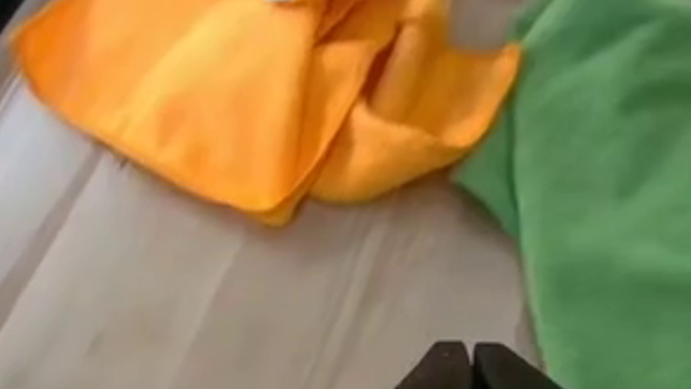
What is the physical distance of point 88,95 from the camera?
1.352 feet

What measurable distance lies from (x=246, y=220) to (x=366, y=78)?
88 millimetres

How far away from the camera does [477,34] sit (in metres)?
0.40

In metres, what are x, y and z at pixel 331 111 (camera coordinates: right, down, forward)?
(-0.006, -0.038, 0.360)

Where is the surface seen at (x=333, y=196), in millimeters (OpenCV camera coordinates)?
(-5, 2, 361)

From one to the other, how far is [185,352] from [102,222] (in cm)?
8.1

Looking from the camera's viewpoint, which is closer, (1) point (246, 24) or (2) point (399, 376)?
(2) point (399, 376)

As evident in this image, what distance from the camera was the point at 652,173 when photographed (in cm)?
33.6

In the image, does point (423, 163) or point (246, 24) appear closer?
point (423, 163)

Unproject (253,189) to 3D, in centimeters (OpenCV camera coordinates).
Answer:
(-4.2, -0.2, 35.8)

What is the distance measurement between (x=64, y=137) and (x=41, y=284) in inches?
3.14

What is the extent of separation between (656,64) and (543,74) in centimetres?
5.1

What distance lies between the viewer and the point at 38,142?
1.339 feet

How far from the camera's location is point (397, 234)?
35.8cm

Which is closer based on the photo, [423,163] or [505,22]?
[423,163]

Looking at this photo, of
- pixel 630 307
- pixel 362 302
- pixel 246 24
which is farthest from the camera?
pixel 246 24

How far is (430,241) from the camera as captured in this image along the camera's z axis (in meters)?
0.35

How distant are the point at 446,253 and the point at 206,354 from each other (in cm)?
11.8

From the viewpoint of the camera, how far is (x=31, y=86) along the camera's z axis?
0.41 m

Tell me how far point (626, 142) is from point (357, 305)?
0.469 feet

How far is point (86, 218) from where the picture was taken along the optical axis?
384 mm

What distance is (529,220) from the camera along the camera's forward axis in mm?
338

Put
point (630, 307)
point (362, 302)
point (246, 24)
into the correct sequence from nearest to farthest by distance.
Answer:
point (630, 307)
point (362, 302)
point (246, 24)
